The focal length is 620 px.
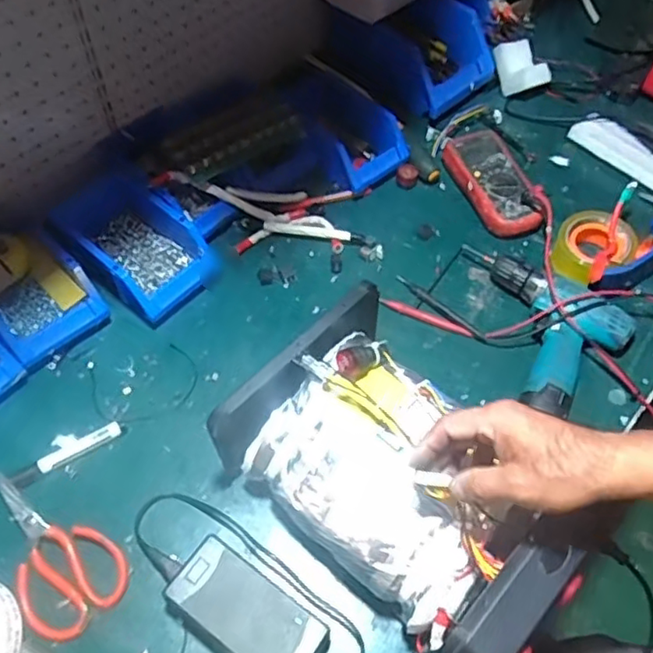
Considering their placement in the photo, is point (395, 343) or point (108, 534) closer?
point (108, 534)

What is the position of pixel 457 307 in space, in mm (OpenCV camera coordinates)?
(170, -25, 800)

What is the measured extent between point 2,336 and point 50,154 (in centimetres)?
23.9

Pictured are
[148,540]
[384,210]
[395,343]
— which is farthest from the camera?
[384,210]

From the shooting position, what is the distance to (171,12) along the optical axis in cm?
76.5

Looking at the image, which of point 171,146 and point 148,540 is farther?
point 171,146

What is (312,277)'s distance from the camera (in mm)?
816

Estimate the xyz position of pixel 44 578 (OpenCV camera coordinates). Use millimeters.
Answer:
(-276, 247, 605)

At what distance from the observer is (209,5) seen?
2.628 feet

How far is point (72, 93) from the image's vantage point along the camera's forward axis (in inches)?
28.87

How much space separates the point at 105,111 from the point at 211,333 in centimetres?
31.6

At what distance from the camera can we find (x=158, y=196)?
76.7 centimetres

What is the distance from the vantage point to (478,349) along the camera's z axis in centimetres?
77.4

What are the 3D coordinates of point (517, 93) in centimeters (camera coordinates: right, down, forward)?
(30.9, -37.8, 99.9)

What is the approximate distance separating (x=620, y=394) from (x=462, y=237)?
29.1 cm

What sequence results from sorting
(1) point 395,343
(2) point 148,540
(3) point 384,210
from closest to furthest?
1. (2) point 148,540
2. (1) point 395,343
3. (3) point 384,210

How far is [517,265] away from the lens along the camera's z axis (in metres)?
0.79

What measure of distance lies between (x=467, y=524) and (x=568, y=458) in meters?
0.14

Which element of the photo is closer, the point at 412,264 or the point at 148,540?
the point at 148,540

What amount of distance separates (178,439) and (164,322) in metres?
0.15

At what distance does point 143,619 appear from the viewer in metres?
0.60

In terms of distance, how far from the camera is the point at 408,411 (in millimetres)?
606

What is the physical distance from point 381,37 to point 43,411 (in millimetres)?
691
